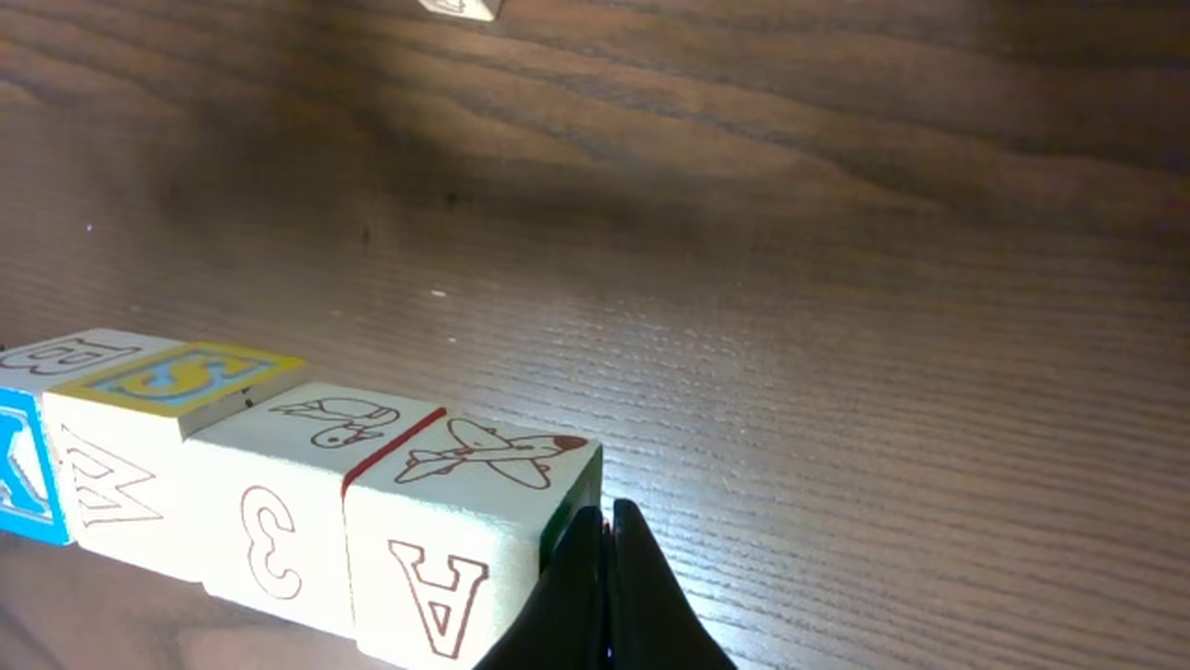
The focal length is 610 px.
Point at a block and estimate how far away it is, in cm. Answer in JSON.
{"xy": [125, 412], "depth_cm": 10.6}
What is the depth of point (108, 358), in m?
0.13
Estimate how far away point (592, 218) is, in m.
0.21
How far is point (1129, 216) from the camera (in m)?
0.17
